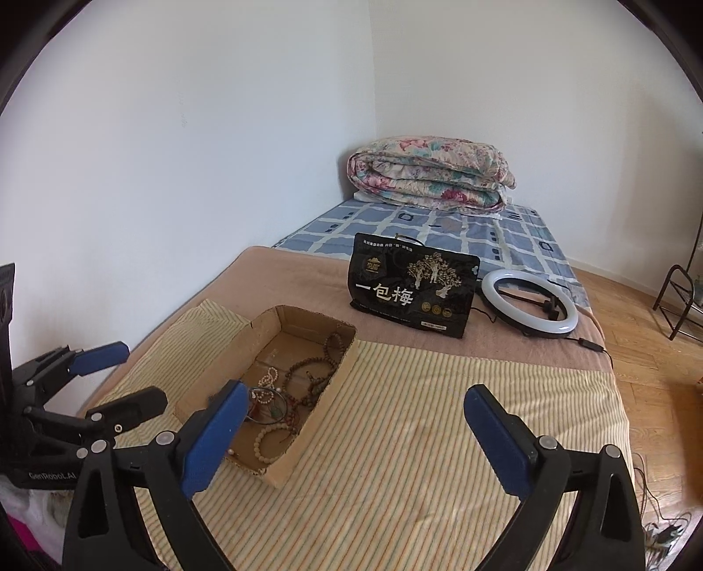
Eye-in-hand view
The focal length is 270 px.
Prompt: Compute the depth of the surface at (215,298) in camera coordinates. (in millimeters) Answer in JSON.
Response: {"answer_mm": 585}

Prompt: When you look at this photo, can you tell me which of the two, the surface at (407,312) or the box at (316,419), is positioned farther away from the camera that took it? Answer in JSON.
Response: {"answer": "surface at (407,312)"}

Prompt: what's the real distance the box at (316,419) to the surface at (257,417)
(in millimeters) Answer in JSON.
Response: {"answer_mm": 94}

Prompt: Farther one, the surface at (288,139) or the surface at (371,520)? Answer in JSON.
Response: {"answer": "surface at (288,139)"}

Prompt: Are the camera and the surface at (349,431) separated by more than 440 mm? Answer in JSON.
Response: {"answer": false}

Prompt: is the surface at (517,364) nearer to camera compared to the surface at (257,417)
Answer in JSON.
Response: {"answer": false}

